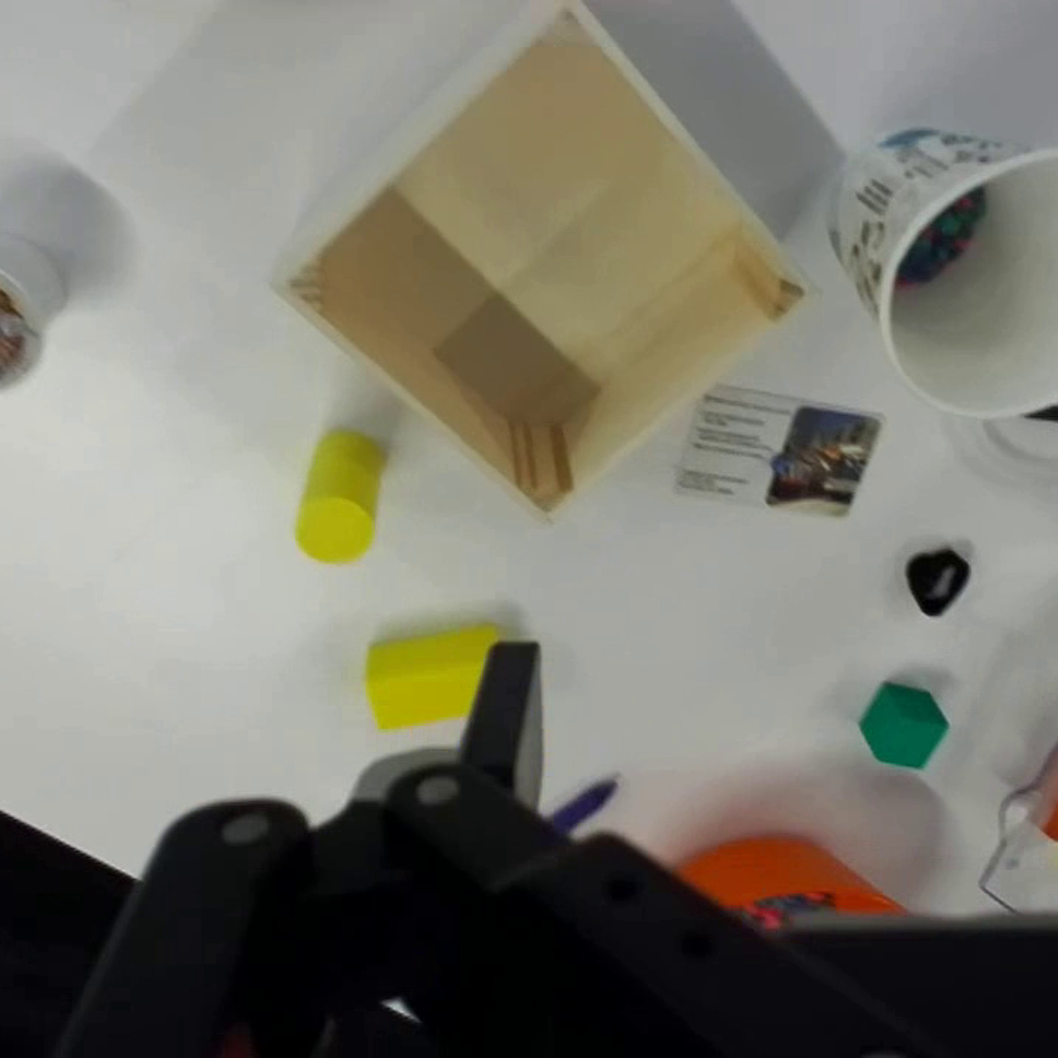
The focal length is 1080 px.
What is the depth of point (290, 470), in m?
0.459
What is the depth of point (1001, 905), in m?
0.662
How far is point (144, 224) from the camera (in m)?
0.402
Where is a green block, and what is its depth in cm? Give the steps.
Pixel: (901, 725)
Edge pixels: (884, 761), (923, 691)
Span in pixels = sqrt((923 - 884)^2 + (761 - 691)^2) = 80 px
Physical span ≈ 4.1 cm
Depth = focal length * physical span / span in pixels = 1080 * 4.1 / 80 = 55.4 cm
